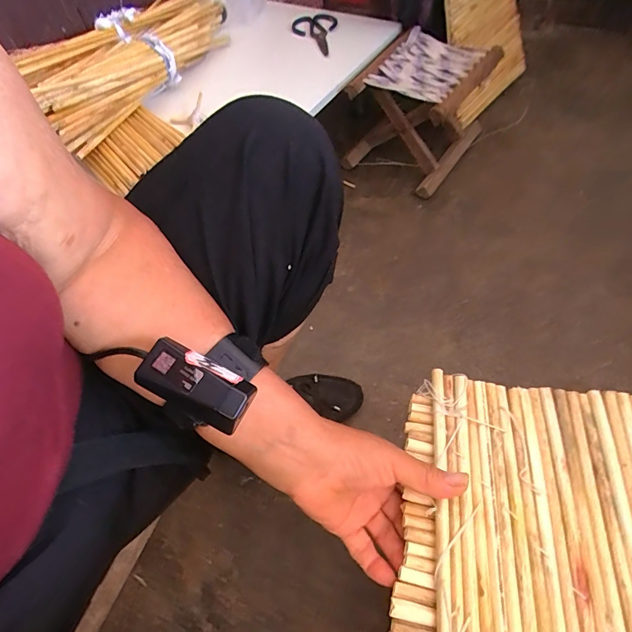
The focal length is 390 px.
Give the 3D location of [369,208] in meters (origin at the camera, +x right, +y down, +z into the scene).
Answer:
(0.117, -0.237, 0.863)

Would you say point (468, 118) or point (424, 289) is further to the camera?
point (468, 118)

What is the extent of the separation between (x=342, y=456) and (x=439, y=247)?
24.29 inches

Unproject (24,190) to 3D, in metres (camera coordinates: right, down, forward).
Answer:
(-0.148, -0.064, 0.199)

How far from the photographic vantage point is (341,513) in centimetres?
29.9

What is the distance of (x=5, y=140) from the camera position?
0.607ft

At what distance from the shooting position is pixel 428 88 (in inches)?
28.35

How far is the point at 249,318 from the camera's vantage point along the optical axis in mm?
318

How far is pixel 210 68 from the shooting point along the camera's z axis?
3.297 feet

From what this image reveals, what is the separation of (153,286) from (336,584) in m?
0.46

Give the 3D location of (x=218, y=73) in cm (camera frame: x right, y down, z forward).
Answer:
(-24.8, -61.6, 100.0)

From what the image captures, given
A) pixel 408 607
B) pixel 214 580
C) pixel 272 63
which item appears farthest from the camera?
pixel 272 63

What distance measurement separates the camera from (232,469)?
58.2cm

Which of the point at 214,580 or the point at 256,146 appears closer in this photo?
the point at 256,146

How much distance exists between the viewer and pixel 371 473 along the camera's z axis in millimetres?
280

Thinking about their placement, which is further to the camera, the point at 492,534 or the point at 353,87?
the point at 353,87

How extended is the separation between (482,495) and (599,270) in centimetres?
64.6

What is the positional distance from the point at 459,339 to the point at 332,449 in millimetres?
461

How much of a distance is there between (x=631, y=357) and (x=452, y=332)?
11.45 inches

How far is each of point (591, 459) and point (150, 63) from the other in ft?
2.87

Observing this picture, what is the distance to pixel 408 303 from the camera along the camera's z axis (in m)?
0.73

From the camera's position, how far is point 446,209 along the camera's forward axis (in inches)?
32.84

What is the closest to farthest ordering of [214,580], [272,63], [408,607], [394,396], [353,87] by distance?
[408,607] < [214,580] < [394,396] < [353,87] < [272,63]
